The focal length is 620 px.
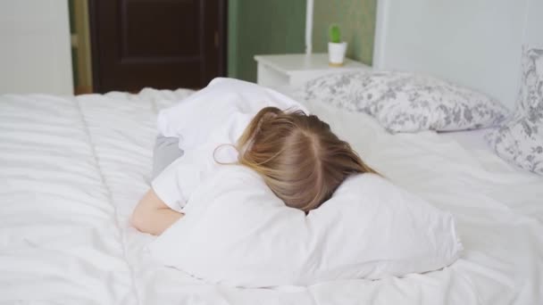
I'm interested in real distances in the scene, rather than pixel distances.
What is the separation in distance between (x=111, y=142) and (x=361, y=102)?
869 mm

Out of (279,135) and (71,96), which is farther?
(71,96)

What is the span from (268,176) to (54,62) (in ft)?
9.17

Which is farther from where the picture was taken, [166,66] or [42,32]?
[166,66]

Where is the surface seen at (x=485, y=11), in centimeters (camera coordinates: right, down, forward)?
(72, -47, 206)

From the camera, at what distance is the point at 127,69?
4223 mm

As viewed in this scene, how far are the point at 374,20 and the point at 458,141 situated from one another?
1.09 metres

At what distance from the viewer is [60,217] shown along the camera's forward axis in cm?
120

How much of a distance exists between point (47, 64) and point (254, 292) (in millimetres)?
2932

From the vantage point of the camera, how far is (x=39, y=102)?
2.06 meters

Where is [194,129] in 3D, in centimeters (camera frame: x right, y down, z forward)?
(-19, -6, 149)

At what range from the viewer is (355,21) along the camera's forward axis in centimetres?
295

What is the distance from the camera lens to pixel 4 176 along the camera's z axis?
54.6 inches

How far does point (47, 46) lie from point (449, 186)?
2716 millimetres

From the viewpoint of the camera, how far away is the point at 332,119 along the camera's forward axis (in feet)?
6.60

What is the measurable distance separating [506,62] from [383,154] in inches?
24.0

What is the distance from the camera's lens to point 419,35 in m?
2.43

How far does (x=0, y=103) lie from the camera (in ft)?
6.57

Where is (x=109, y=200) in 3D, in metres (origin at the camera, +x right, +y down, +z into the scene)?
(-0.35, 0.10, 1.31)

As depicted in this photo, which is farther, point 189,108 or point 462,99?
point 462,99

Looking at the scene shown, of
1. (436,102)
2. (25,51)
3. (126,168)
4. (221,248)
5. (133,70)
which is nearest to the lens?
(221,248)

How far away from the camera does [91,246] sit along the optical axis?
1.07 m

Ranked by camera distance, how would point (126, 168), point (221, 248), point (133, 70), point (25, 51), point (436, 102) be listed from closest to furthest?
1. point (221, 248)
2. point (126, 168)
3. point (436, 102)
4. point (25, 51)
5. point (133, 70)
